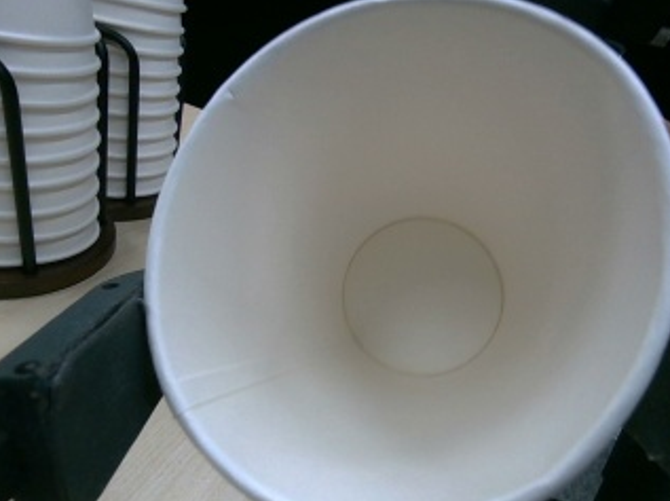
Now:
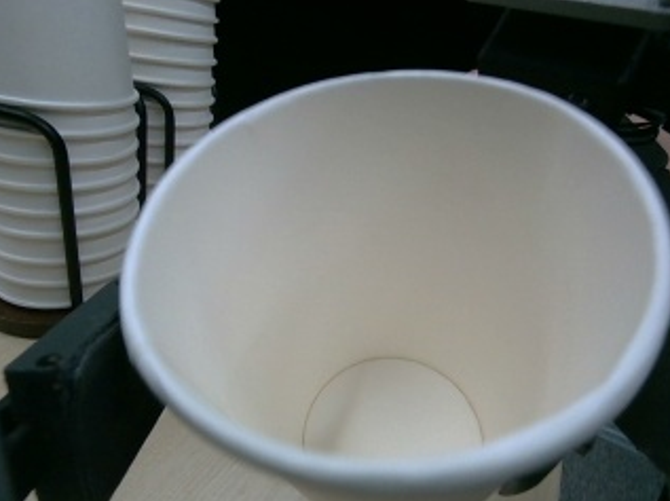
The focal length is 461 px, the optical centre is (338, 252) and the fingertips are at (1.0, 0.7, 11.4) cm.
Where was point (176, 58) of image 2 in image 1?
out of view
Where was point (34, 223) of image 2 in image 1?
out of view
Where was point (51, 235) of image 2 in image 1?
out of view
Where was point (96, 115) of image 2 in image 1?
[51, 51]
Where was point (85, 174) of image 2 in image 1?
[38, 118]
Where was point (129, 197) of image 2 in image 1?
[88, 148]
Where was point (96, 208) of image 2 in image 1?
[50, 157]
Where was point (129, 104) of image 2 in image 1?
[90, 43]
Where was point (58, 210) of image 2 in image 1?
[6, 157]
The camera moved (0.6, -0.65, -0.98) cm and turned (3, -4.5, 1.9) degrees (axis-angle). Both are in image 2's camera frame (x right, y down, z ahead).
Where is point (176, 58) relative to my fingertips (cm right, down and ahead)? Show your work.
Same point in image 1: out of view, so can't triangulate
Estimated depth ≈ 30.4 cm
Right of the camera ≈ -10.8 cm
Down from the camera ≈ -12.9 cm
From the fingertips = (right, down, depth) - fingertips = (-10.8, -12.9, 30.4) - (1.0, 0.7, 11.4) = (-11.8, -13.6, 19.0) cm
Between the fingers? no
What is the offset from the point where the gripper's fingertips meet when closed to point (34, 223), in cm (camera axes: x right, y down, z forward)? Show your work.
Same point in image 1: out of view, so can't triangulate
Estimated depth ≈ 24.2 cm
Right of the camera = (x - centre x) × depth / focal length = (34 - 338) × 24.2 / 461 = -16.0 cm
Down from the camera = (y - centre y) × depth / focal length = (223 - 252) × 24.2 / 461 = -1.5 cm
From the fingertips = (right, down, depth) - fingertips = (-16.0, -1.5, 24.2) - (1.0, 0.7, 11.4) = (-17.0, -2.2, 12.8) cm
Between the fingers? no
